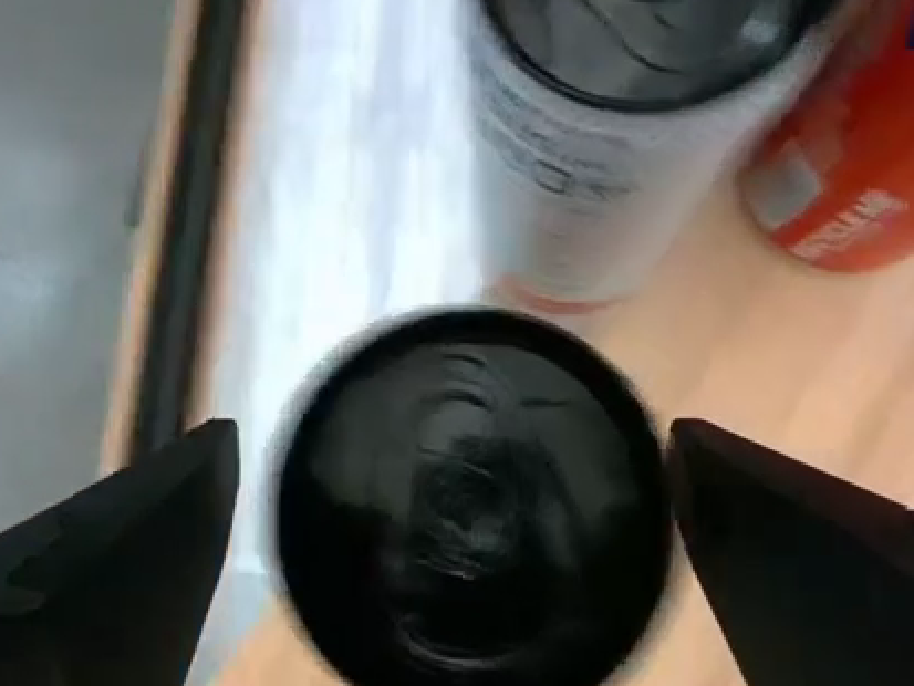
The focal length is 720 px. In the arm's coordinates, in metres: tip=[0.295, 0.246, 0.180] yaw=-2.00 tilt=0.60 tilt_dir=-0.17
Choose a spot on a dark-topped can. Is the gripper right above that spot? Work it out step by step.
Dark-topped can: at (468, 499)
Spot straight below the gripper: (446, 448)
Gap right in the picture ≈ 0.004 m
Gap up in the picture ≈ -0.007 m
Picture right, in the arm's axes = (cos(yaw), sin(yaw)) = (cos(-2.00), sin(-2.00)) = (-0.416, -0.909)
Picture up, in the arm's axes = (-sin(yaw), cos(yaw)) = (0.909, -0.416)
Move = gap right · picture right + gap up · picture up = 0.004 · (-0.416, -0.909) + (-0.007) · (0.909, -0.416) = (-0.008, -0.001) m
Target = tip + move = (0.295, 0.246) + (-0.008, -0.001) = (0.287, 0.245) m
Length of the move = √((-0.008)² + (-0.001)²) = 0.008 m
Lined up (within 0.02 m)? 0.008 < 0.02, so yes
